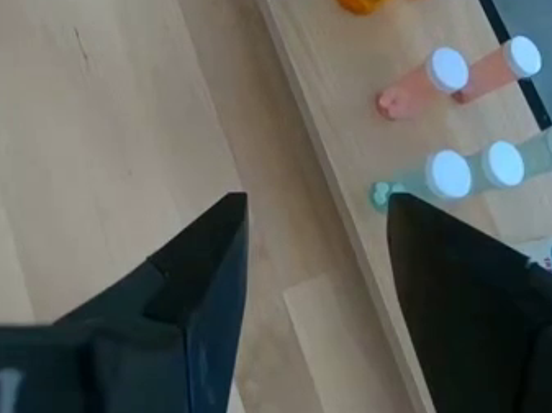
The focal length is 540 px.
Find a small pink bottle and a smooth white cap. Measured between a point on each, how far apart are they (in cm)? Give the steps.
Small pink bottle: at (438, 77), depth ≈ 30.9 cm
Smooth white cap: at (449, 177), depth ≈ 28.4 cm
Gap in the image plane ≈ 5.6 cm
Depth gap = 30.9 - 28.4 = 2.5 cm
Straight-line distance = √(gap in the image plane² + depth gap²) = √(5.6² + 2.5²) = 6.1 cm
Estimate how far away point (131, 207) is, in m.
0.32
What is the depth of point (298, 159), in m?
0.38
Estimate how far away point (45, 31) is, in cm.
33.4
